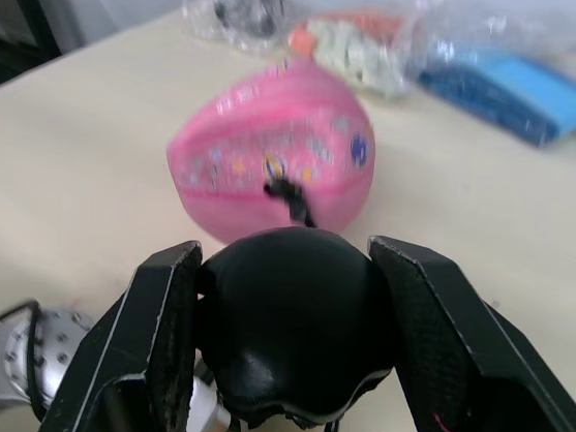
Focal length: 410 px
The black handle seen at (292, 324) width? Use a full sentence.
To fit around the black handle seen at (292, 324), the fingers should spread 4.1 centimeters.
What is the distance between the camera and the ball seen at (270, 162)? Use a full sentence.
The range from the camera to the ball seen at (270, 162) is 30.5 centimeters.
